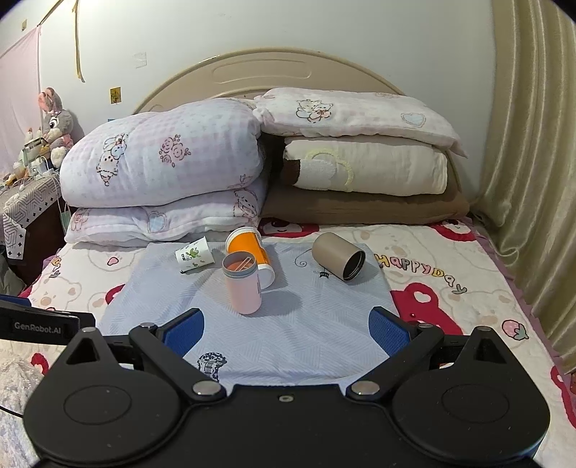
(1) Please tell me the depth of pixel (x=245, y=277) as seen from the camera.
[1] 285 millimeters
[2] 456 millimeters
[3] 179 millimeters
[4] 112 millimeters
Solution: [2]
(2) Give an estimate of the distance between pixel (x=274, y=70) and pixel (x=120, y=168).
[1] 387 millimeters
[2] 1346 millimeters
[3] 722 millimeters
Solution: [3]
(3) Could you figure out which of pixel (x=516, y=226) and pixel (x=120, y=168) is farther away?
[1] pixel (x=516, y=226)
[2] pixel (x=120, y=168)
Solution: [1]
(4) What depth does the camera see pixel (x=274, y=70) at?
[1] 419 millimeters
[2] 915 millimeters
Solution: [2]
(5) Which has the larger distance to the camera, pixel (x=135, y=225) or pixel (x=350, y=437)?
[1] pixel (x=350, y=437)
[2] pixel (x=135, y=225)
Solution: [2]
